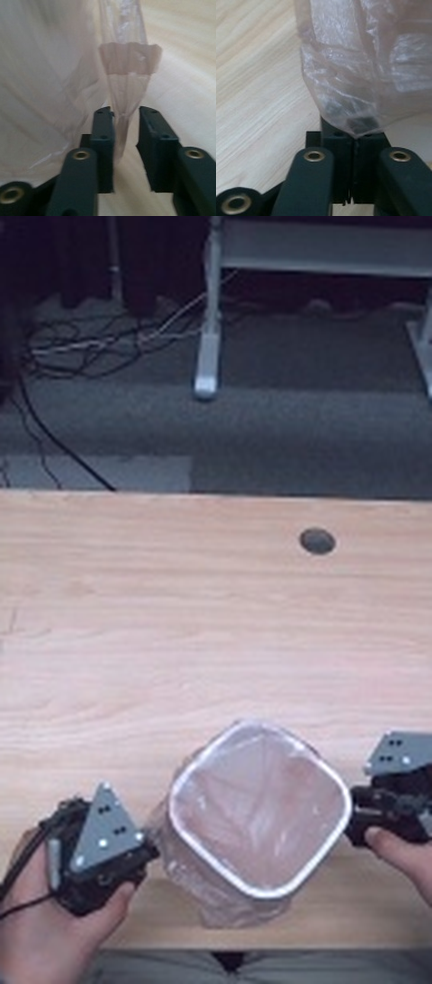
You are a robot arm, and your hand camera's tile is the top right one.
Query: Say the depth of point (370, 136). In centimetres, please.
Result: 9.0 cm.
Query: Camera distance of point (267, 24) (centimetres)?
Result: 22.4 cm.
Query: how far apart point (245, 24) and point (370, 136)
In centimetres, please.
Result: roughly 18.3 cm
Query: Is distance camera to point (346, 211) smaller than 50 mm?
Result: no
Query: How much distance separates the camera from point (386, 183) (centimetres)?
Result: Looks like 7.1 cm.
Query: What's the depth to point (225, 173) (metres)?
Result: About 0.142 m.
